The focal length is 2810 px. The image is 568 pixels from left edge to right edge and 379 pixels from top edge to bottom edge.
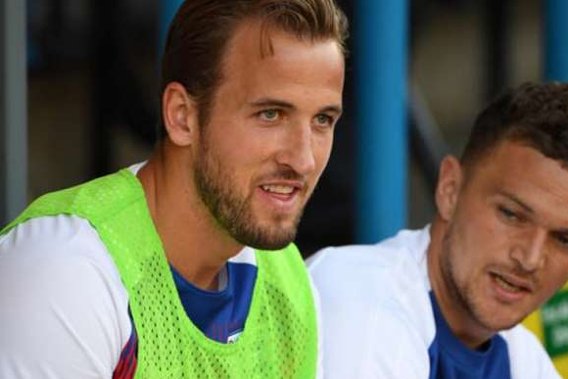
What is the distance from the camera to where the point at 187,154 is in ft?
13.6

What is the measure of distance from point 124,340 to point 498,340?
5.35 feet

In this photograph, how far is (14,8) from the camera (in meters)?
4.58

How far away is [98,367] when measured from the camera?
380cm

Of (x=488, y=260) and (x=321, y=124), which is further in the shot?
(x=488, y=260)

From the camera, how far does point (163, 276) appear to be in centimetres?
411

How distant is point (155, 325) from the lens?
401 cm

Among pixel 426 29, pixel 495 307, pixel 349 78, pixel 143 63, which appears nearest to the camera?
pixel 495 307

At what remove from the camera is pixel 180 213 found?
13.7 ft

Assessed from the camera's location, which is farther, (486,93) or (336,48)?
(486,93)

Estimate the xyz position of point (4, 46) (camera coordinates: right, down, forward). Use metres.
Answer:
(-0.45, -0.23, 4.55)

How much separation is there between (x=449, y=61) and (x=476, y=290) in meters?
10.8

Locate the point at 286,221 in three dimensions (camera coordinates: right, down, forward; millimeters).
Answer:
(4, 48, 4156)

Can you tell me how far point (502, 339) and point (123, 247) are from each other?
1.58 meters

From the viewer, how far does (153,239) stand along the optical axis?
4.12m

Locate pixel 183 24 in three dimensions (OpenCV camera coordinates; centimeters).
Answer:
(-15, -25, 423)

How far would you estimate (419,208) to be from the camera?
10875 mm

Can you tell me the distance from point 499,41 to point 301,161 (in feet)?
38.3

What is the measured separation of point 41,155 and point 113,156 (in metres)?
0.34

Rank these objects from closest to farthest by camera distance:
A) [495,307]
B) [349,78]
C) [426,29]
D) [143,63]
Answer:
[495,307] → [349,78] → [143,63] → [426,29]

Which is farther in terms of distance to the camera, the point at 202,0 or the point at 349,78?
the point at 349,78

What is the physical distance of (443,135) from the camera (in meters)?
15.0

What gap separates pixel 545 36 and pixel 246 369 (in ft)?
12.2
